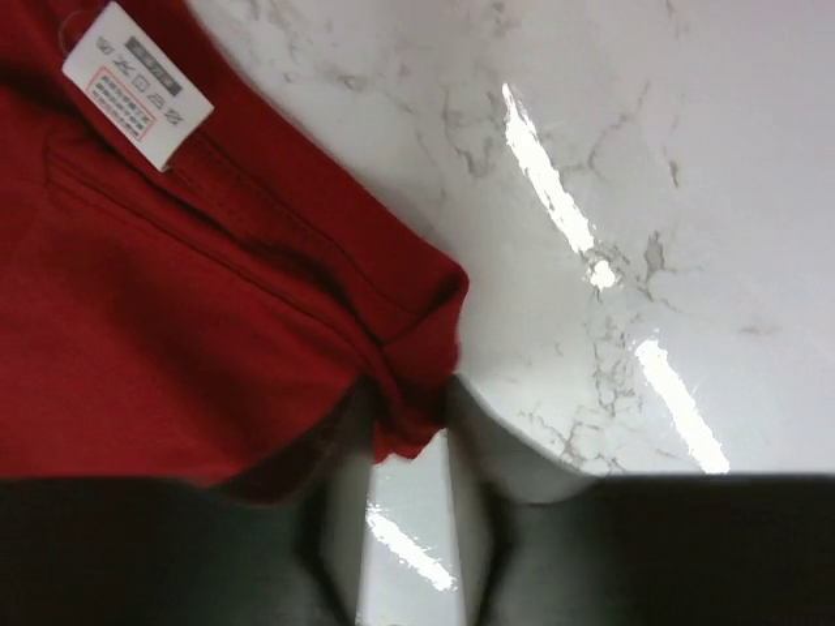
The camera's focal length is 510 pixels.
> Is your hand currently to the left of the white care label seen at (137, 85)? (yes/no)
no
> Horizontally in the photo, is the path from the shirt seen at (412, 359) to the white care label seen at (137, 85) to the right or to the left?
left
> Tell me whether the white care label seen at (137, 85) needs to go down or up in the image to reach the shirt seen at (412, 359).
down
